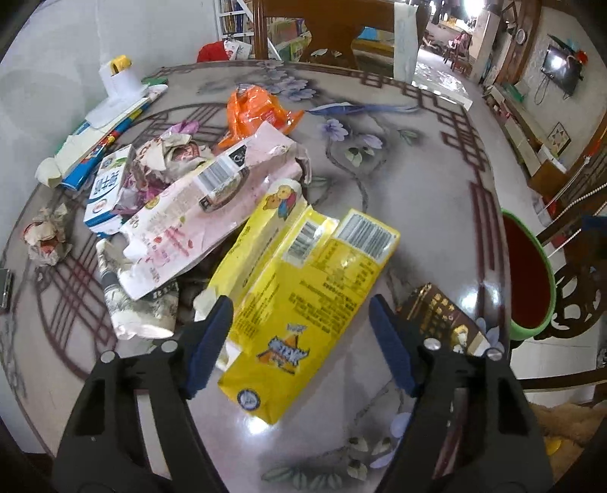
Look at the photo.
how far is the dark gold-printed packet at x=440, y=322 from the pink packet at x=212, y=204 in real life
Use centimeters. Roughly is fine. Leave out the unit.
18

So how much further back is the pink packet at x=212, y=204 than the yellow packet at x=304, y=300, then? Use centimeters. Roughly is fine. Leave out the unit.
3

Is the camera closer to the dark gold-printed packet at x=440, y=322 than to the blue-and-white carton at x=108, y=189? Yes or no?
yes

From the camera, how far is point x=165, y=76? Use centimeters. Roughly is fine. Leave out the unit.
44

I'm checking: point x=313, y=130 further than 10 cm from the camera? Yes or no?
yes

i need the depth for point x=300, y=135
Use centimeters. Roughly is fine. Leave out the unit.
27

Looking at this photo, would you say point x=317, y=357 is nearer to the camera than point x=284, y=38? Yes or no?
yes

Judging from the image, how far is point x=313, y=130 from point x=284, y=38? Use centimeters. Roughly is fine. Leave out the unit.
97

